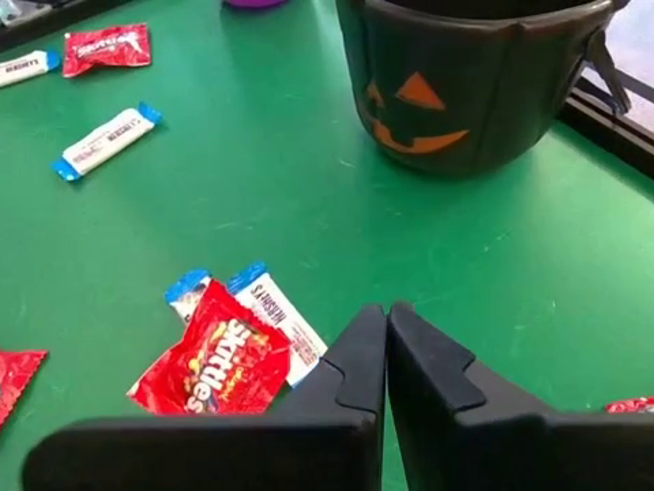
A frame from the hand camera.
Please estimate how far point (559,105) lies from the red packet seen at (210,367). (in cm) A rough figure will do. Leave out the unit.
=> 27
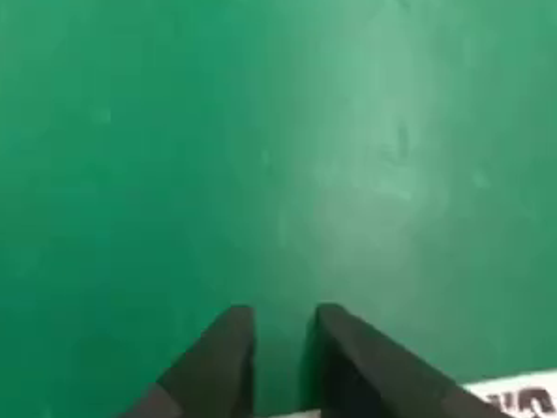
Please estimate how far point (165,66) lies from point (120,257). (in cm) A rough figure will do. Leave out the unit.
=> 4
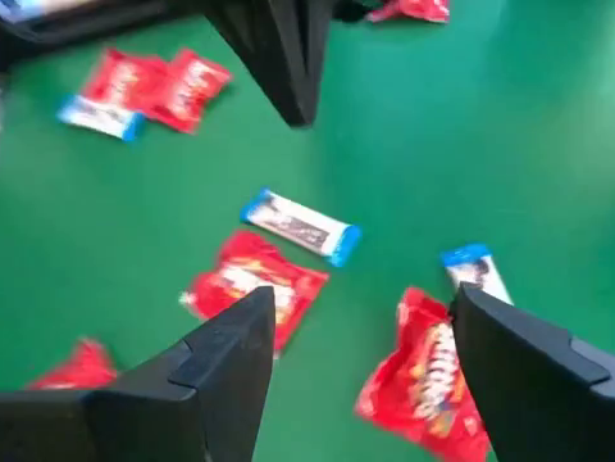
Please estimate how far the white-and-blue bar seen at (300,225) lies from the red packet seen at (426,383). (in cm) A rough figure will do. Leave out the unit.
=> 14
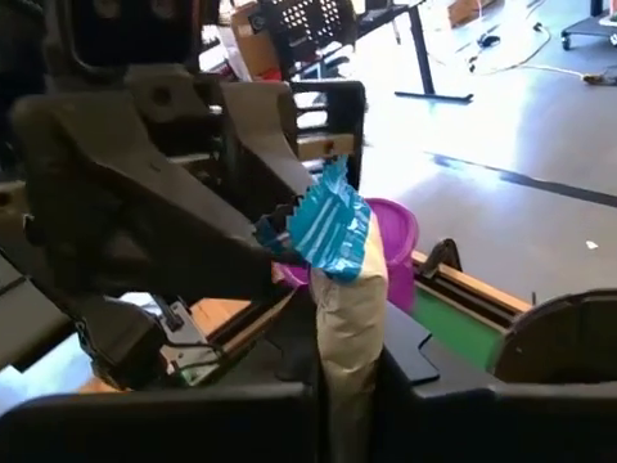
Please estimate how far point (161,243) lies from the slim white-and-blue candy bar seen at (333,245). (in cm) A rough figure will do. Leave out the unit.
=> 6
